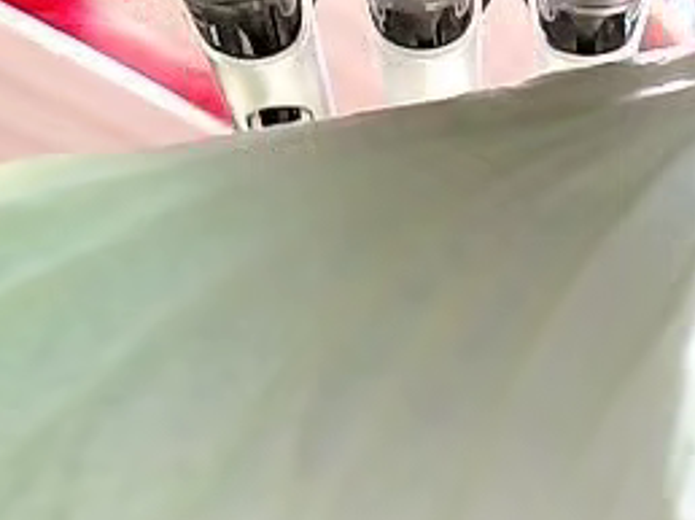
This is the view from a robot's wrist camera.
[request] hey which is further back, the spot at 391,66 or the spot at 106,219
A. the spot at 391,66
B. the spot at 106,219
[reply] A
[request] Work out how far the spot at 117,251 is from the camera's viewpoint.
A. 11.9 centimetres
B. 5.4 centimetres
C. 2.5 centimetres
[reply] A
[request] depth from camera for the spot at 292,375
A. 20.8 centimetres
B. 6.2 centimetres
C. 38.1 centimetres
D. 11.3 centimetres
[reply] D
[request] What's the range from the camera to the spot at 316,400?
A. 5.2 centimetres
B. 2.4 centimetres
C. 11.2 centimetres
D. 24.4 centimetres
[reply] C
